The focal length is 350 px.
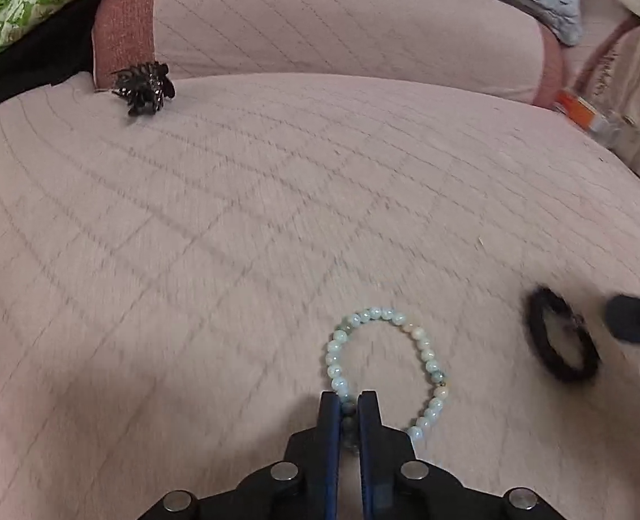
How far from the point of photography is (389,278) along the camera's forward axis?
0.17 metres

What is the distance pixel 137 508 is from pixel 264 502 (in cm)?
6.7

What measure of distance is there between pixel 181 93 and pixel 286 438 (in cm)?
34.6

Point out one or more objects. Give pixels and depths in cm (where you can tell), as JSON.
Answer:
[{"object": "pale blue bead bracelet", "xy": [387, 351]}, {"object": "pink bolster", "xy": [328, 25], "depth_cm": 38.7}, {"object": "black spiky hair clip", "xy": [142, 87], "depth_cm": 25.6}]

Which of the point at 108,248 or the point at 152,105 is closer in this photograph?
the point at 108,248

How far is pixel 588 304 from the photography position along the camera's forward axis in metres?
0.18

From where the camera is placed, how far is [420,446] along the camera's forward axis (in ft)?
0.38

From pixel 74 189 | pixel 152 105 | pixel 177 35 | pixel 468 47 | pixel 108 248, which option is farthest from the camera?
pixel 468 47

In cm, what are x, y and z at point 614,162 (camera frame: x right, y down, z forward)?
(49.1, -19.4, 42.1)

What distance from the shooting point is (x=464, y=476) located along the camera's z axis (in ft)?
0.35

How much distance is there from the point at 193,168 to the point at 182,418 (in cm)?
16.1

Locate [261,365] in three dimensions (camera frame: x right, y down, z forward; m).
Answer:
(-0.023, 0.041, 0.131)

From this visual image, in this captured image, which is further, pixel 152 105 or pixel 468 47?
pixel 468 47

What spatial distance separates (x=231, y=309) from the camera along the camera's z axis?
0.483 ft

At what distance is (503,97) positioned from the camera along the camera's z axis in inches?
19.76

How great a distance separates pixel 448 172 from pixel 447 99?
21.1cm

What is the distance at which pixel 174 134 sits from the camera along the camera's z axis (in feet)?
0.81

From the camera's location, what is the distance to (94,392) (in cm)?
11.2
